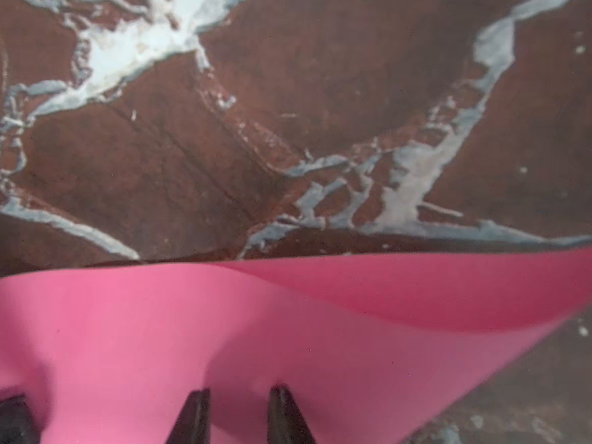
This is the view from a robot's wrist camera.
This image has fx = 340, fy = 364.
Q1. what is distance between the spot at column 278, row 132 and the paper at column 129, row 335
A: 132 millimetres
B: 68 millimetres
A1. B

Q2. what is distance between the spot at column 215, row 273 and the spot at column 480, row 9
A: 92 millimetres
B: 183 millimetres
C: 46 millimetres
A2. A

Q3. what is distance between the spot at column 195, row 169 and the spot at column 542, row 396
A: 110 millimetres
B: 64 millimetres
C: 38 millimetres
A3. A

